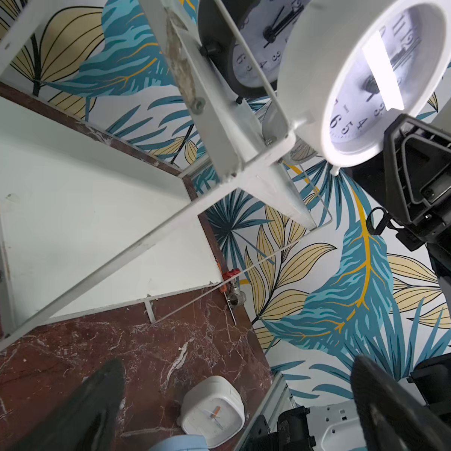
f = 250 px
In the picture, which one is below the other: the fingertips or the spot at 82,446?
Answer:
the spot at 82,446
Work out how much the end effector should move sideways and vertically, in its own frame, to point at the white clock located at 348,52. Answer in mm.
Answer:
48 mm to the right, then 101 mm up
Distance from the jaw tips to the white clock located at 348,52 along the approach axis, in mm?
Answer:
67 mm
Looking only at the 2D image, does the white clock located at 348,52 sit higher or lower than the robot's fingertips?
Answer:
higher
